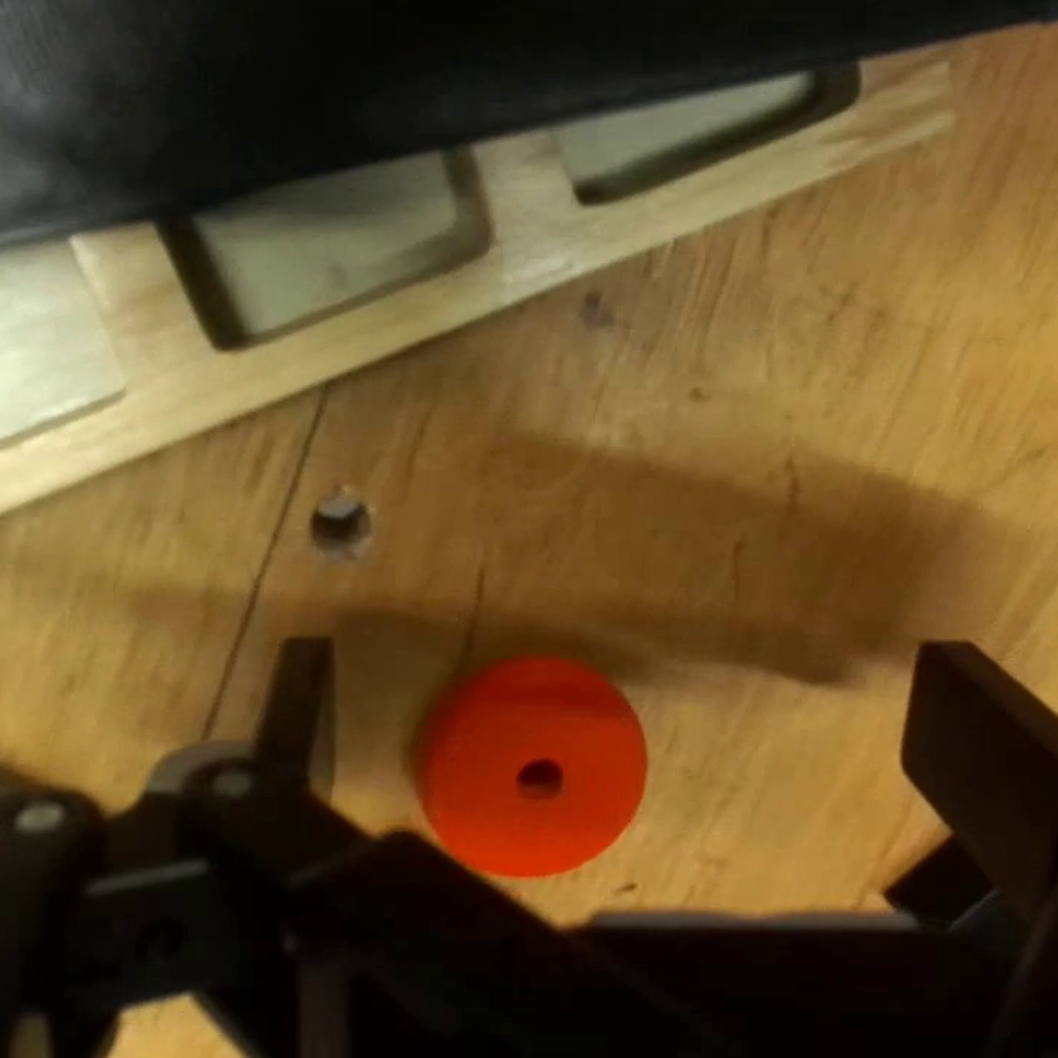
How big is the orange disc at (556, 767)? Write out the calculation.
Real size ≈ 3.6 cm
Endpoints: (419, 767), (645, 767)
Size in pixels = 645 - 419 = 226 px
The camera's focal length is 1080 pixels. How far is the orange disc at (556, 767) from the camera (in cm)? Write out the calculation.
Distance from the camera = focal length × real size / size in pixels = 1080 × 3.6 / 226 = 17.2 cm
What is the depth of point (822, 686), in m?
0.181
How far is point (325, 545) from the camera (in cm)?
16.3
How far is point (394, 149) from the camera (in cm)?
11.9
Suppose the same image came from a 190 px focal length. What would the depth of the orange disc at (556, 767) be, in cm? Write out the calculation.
Distance from the camera = focal length × real size / size in pixels = 190 × 3.6 / 226 = 3.0 cm
